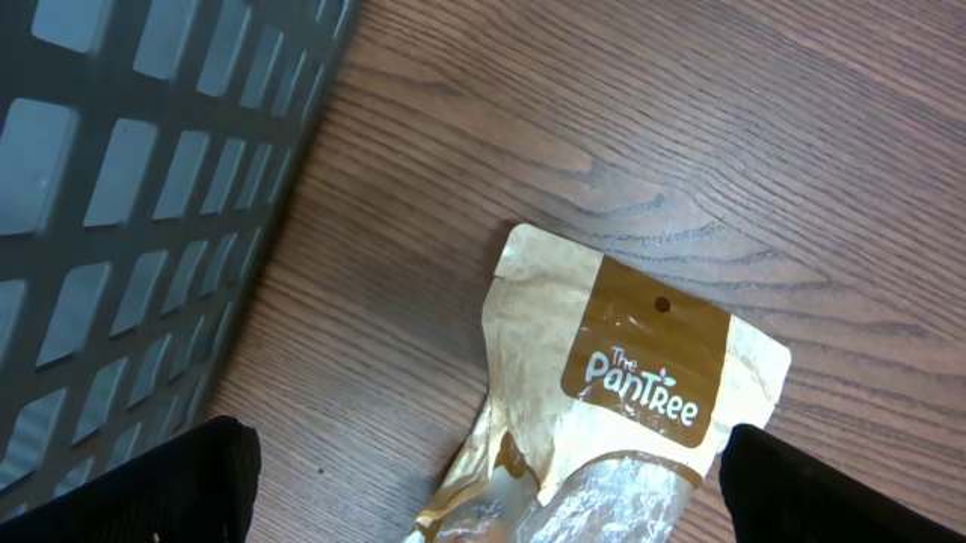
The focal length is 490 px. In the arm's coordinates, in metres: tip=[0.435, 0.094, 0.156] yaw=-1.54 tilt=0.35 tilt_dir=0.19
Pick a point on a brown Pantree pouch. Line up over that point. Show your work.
Brown Pantree pouch: pixel (631, 370)
Spot straight below the gripper: (498, 315)
Error right in the picture: about 0.057 m
Error up in the picture: about -0.021 m
Picture right, in the arm's axes = (cos(yaw), sin(yaw)) = (cos(-1.54), sin(-1.54)) = (0.031, -1.000)
Picture up, in the arm's axes = (-sin(yaw), cos(yaw)) = (1.000, 0.031)
Move = error right * picture right + error up * picture up = 0.057 * (0.031, -1.000) + (-0.021) * (1.000, 0.031) = (-0.019, -0.058) m
Target = tip + move = (0.435, 0.094) + (-0.019, -0.058) = (0.416, 0.036) m
Distance to move = sqrt((-0.019)^2 + (-0.058)^2) = 0.061 m
Lined up already (within 0.02 m)? 0.061 >= 0.02, so no
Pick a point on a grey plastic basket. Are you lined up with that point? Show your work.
Grey plastic basket: pixel (166, 91)
Spot straight below the gripper: (498, 315)
Error right in the picture: about -0.075 m
Error up in the picture: about 0.072 m
Picture right, in the arm's axes = (cos(yaw), sin(yaw)) = (cos(-1.54), sin(-1.54)) = (0.031, -1.000)
Picture up, in the arm's axes = (-sin(yaw), cos(yaw)) = (1.000, 0.031)
Move = error right * picture right + error up * picture up = -0.075 * (0.031, -1.000) + 0.072 * (1.000, 0.031) = (0.070, 0.077) m
Target = tip + move = (0.435, 0.094) + (0.070, 0.077) = (0.505, 0.171) m
Distance to move = sqrt(0.070^2 + 0.077^2) = 0.104 m
Lined up (within 0.02 m)? 0.104 >= 0.02, so no
